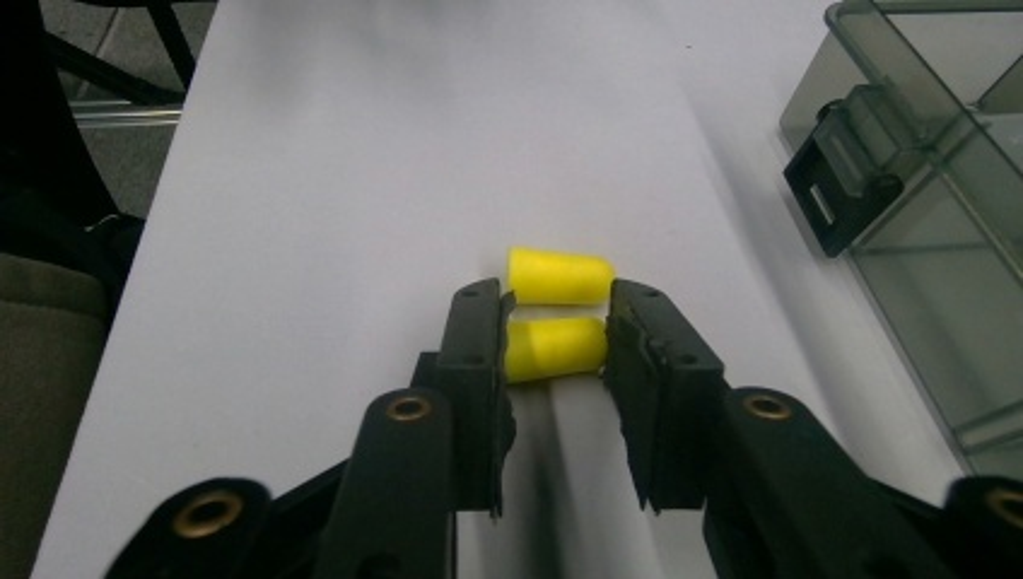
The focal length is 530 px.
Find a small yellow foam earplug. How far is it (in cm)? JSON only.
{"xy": [556, 346], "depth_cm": 9.6}
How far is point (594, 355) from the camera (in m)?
0.101
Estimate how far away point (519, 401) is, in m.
0.108
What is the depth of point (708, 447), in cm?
6.7
